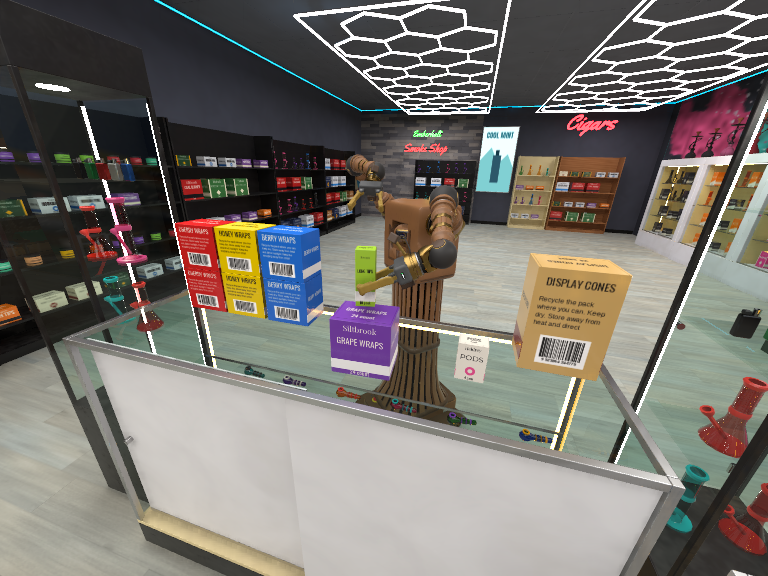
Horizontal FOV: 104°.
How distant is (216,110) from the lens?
4397mm

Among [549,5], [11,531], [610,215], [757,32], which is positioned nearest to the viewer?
[11,531]

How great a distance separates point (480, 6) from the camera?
11.249 feet

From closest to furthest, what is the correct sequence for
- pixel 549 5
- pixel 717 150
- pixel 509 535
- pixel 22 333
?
pixel 509 535, pixel 22 333, pixel 549 5, pixel 717 150

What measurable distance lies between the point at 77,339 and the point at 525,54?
20.661 feet

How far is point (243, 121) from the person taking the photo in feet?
16.128

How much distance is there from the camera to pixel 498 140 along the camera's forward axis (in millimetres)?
8690

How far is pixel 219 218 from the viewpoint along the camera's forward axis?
4.272 m

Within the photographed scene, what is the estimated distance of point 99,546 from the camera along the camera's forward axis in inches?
50.09

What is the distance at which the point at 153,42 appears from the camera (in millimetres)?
3471

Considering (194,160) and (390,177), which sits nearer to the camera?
(194,160)

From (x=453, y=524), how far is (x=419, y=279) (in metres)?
0.896

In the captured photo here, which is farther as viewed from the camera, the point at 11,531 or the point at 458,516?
the point at 11,531

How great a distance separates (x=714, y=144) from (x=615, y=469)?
8826 millimetres

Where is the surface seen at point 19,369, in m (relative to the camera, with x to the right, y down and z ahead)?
(-2.826, 0.632, 2.335)

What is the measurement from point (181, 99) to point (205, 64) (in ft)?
2.340

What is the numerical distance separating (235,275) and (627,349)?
11.125ft

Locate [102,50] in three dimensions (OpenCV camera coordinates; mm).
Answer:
(-896, -756, 959)

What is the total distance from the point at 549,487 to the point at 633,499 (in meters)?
0.144

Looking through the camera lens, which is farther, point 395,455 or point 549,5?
point 549,5

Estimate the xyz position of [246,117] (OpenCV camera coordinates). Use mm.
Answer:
(-2268, -2812, 4967)

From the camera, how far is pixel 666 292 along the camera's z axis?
4.287 metres

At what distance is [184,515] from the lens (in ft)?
3.983
